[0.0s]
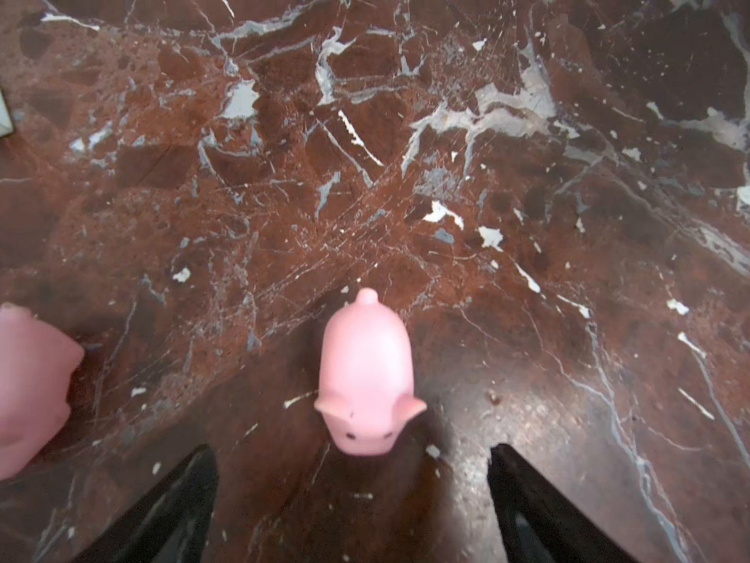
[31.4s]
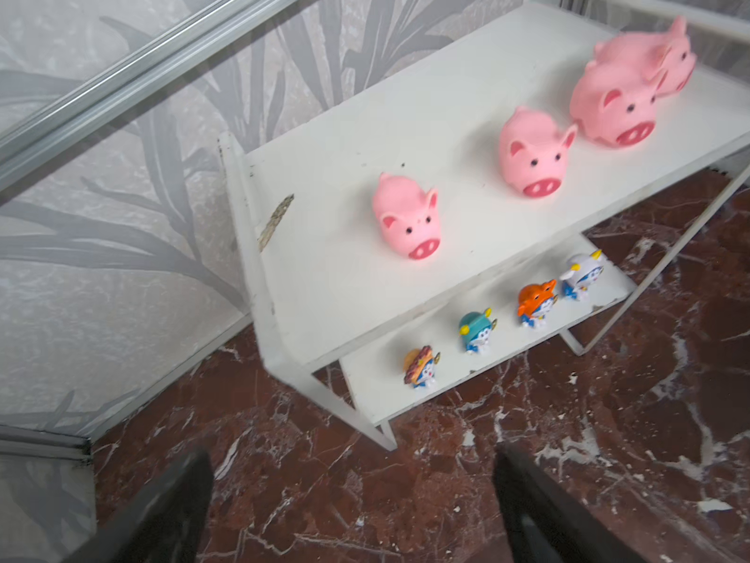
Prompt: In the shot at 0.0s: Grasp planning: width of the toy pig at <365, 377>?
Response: 3.1 cm

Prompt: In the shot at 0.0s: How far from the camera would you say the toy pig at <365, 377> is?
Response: 9.7 cm

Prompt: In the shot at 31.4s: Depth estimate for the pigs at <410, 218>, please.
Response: 16.2 cm

